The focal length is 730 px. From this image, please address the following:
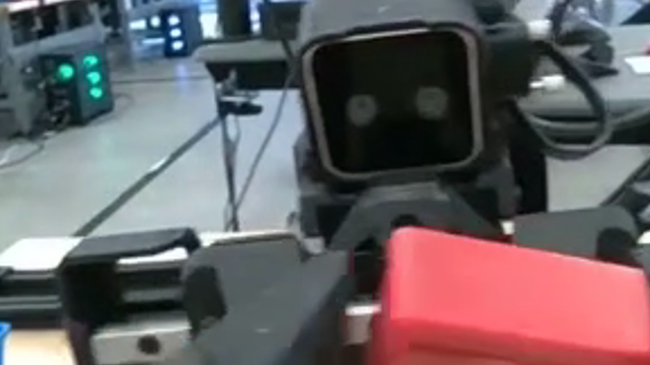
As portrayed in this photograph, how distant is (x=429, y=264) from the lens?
0.282 ft

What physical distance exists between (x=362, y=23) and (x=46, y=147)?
172.54 inches

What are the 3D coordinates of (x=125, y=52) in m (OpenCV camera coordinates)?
(-1.425, -0.947, 5.458)

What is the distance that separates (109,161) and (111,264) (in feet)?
12.606

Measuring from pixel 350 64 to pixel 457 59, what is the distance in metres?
0.027

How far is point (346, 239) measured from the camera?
0.192 m

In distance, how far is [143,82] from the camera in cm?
541.8

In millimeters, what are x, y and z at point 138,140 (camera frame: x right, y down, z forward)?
(-1017, -238, 4207)

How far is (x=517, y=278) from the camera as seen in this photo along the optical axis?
8.6cm

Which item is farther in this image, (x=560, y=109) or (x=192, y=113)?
(x=192, y=113)

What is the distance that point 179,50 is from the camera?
5.529 metres

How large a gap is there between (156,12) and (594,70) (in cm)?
474.7

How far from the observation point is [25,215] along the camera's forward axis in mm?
3319

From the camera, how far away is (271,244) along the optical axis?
0.587ft

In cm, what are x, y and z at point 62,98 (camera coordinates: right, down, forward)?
(-156.8, -51.9, 460.9)

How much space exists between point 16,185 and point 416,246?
3.892 meters

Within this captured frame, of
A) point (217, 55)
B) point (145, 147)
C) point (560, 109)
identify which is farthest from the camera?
point (145, 147)

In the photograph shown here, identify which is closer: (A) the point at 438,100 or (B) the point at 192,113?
(A) the point at 438,100

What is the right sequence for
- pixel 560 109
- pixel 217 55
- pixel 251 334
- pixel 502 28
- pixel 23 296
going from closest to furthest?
pixel 251 334 < pixel 502 28 < pixel 23 296 < pixel 560 109 < pixel 217 55

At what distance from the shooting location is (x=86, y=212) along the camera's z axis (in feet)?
10.693

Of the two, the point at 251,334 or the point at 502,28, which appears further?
the point at 502,28

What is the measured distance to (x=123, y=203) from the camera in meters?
3.317

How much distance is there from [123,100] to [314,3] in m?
5.146
